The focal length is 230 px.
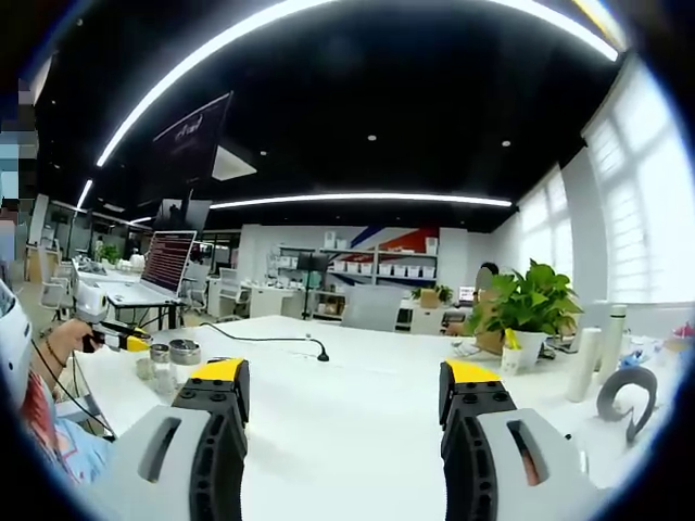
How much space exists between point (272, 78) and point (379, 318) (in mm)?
2279

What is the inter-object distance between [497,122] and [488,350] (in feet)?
7.610

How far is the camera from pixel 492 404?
6.3cm

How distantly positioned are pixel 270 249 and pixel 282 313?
7.809ft

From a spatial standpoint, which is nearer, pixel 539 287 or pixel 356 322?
pixel 539 287

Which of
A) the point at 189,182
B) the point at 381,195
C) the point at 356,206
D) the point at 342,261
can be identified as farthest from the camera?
the point at 342,261

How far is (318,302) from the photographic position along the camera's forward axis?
5679 mm

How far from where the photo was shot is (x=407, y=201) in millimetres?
4515

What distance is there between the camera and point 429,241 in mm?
5176

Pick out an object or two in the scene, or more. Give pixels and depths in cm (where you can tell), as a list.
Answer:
- bare table (348,435): 28.3 cm
- grey tape holder (629,401)
- plant (527,305): 52.7 cm
- cable (324,356)

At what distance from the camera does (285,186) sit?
13.070ft

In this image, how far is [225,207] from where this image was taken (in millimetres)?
4950

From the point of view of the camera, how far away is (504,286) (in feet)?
2.103

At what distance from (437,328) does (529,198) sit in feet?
9.275

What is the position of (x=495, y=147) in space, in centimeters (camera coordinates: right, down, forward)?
(186.0, -140.1, 212.5)

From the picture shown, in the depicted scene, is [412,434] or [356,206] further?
[356,206]

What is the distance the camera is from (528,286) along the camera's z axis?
1.835 feet

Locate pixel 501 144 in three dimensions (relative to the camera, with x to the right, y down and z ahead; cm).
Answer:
(189.8, -140.6, 204.6)
